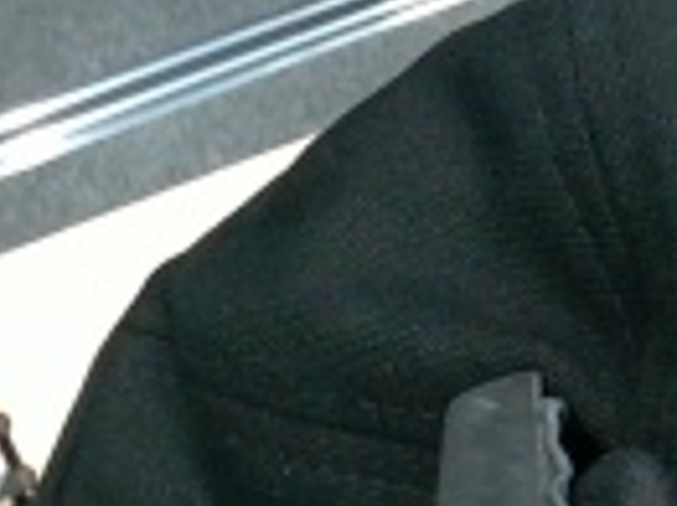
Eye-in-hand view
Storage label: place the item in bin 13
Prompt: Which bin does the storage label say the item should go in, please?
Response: The label says the item should go in bin 13.

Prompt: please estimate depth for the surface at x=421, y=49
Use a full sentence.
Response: The range from the camera to the surface at x=421, y=49 is 1543 mm.

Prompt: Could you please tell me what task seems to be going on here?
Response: Possibly handling dark fabric

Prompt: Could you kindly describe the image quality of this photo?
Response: The image is soft and blurry, with a very bright, washed-out area on the left.

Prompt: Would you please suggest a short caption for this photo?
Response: Close-up from a gripper's camera

